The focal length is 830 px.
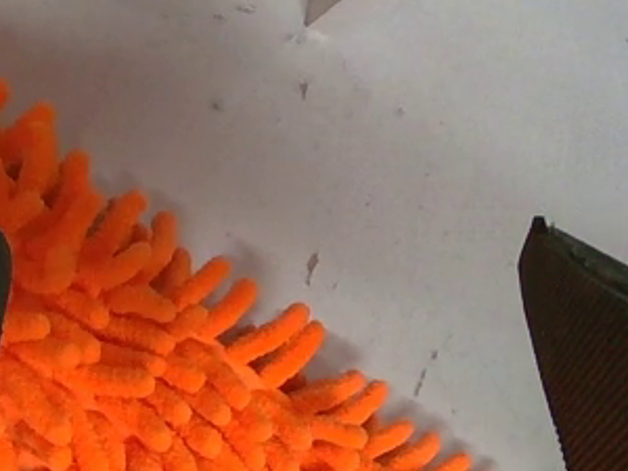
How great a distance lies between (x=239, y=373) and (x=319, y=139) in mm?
93

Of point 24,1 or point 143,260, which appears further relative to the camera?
point 24,1

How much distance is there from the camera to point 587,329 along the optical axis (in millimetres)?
121

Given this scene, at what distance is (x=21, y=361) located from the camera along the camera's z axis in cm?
20.0

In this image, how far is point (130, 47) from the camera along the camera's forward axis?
26.1 cm

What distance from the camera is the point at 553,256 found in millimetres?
133

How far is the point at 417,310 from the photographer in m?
0.298

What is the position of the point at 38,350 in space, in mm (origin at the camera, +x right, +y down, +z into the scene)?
(-66, 27, 199)

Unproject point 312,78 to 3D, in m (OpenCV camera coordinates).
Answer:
(0.000, -0.056, 0.291)

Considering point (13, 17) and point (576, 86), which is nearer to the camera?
point (13, 17)

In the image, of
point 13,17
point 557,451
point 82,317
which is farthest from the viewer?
point 557,451

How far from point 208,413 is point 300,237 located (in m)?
0.082

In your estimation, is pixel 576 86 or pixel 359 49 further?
pixel 576 86

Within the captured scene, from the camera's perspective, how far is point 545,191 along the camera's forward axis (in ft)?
1.096

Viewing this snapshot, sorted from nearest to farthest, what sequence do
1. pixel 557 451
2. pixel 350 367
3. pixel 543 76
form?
pixel 350 367 → pixel 557 451 → pixel 543 76

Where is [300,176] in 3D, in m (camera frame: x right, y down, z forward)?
(-0.005, -0.021, 0.284)

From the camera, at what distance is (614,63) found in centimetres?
36.4

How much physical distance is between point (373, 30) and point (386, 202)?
0.216 feet

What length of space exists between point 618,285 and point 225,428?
13.1 centimetres

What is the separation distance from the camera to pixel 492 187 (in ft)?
1.057

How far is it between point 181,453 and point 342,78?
14.8 cm

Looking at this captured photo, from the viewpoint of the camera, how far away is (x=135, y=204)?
22.5cm

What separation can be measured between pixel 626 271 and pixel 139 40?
7.44 inches
